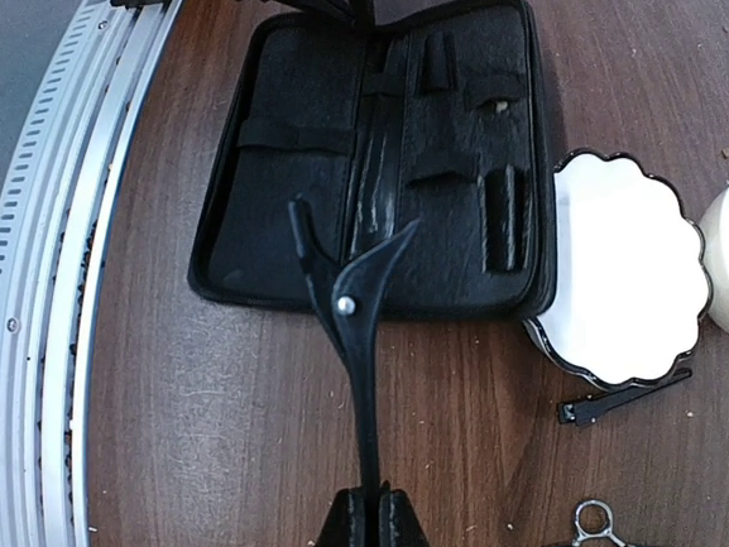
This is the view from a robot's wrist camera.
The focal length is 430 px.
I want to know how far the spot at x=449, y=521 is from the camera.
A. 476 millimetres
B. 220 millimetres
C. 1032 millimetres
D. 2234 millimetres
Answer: B
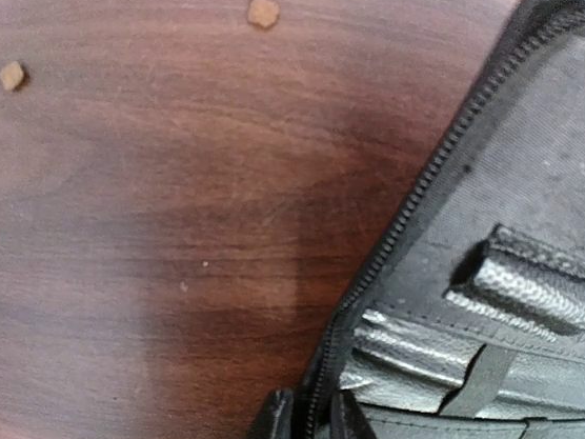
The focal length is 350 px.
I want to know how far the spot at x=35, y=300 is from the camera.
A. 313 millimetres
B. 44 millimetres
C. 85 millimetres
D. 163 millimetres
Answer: C
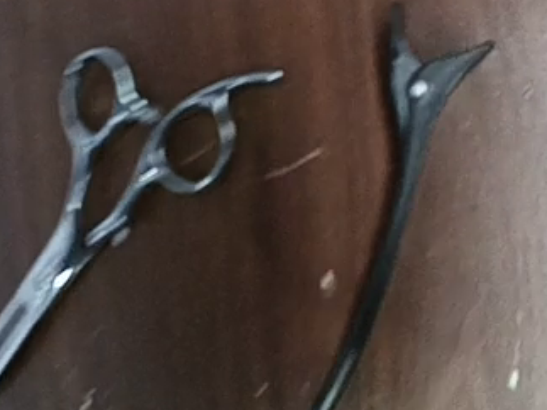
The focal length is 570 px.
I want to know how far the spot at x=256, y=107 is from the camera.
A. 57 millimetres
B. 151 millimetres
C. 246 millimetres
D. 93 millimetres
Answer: B
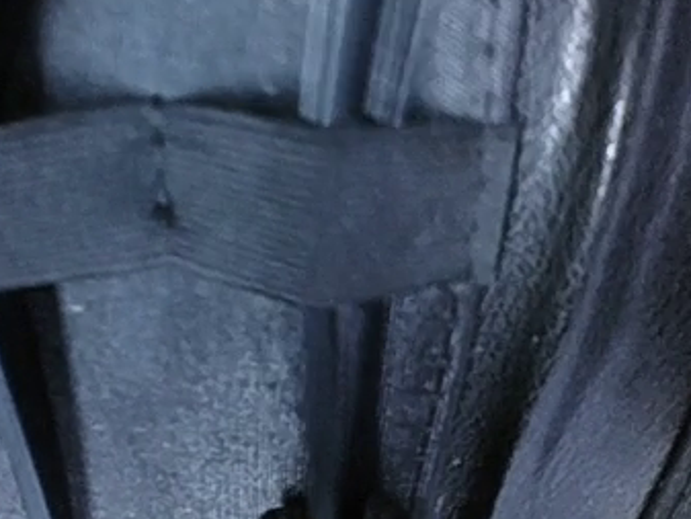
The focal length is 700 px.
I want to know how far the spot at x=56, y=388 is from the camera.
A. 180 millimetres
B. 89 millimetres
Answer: B
